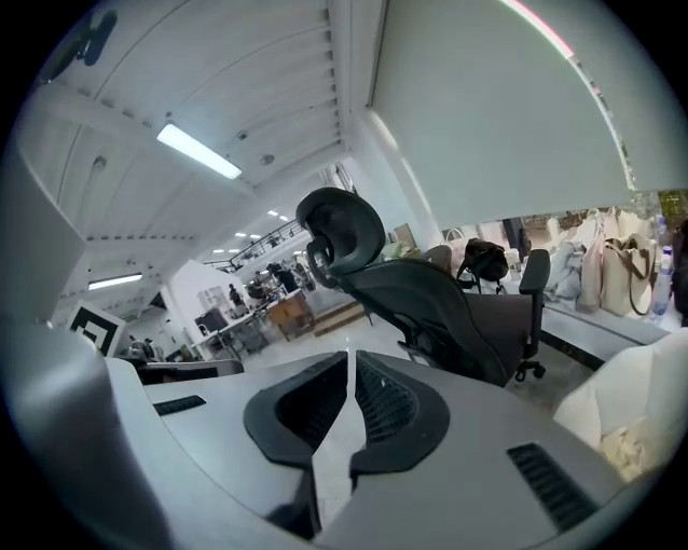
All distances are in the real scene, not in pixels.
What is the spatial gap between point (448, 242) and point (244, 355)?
433.9 cm

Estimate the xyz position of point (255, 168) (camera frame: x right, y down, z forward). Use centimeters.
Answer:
(-146.3, -171.8, 221.2)

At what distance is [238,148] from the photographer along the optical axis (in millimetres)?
1631

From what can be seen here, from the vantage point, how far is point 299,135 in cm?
198.0

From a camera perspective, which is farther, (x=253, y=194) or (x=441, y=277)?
(x=253, y=194)

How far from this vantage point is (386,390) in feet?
0.231

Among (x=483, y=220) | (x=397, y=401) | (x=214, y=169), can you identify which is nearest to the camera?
(x=397, y=401)

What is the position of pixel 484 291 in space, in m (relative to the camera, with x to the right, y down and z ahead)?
(1.081, 0.131, 1.007)

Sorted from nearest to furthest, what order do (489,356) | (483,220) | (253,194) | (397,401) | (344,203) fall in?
(397,401), (344,203), (489,356), (483,220), (253,194)

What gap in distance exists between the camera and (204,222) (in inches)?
105.07

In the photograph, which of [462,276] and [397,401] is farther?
[462,276]

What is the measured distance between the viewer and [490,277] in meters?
0.892

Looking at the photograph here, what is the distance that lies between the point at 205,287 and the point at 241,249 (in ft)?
4.745

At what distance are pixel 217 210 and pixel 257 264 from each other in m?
1.729

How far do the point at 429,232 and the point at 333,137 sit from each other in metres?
2.346

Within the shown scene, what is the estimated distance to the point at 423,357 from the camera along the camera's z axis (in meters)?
0.448

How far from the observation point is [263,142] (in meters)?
1.784

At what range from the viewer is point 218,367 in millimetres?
134

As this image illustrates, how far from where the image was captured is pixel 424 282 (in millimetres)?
202

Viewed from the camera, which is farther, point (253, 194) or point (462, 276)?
point (253, 194)

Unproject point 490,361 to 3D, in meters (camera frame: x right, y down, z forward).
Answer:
(0.400, 0.243, 0.321)

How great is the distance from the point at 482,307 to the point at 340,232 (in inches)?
31.47

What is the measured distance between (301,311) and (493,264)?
2730 mm
